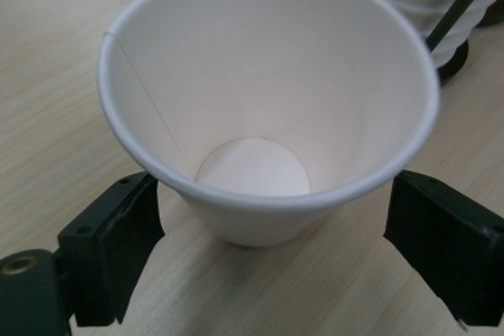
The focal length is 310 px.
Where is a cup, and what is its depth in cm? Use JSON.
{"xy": [262, 90], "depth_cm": 12.4}
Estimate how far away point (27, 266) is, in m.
0.060
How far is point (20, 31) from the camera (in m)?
0.210
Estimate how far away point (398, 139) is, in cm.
7.3
